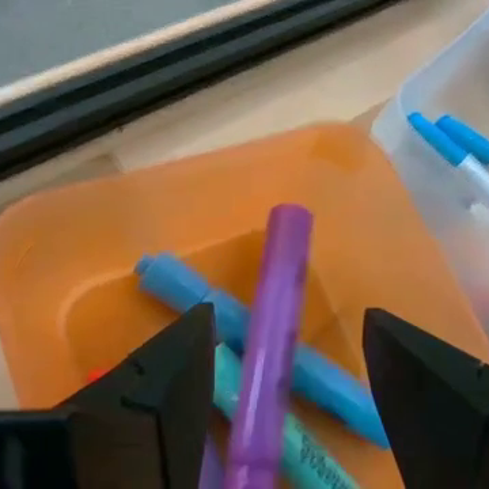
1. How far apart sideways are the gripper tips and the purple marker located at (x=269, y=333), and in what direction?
left: 0.2 in
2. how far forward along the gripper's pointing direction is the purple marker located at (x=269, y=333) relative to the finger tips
1.5 in
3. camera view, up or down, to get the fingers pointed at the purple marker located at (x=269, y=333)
down
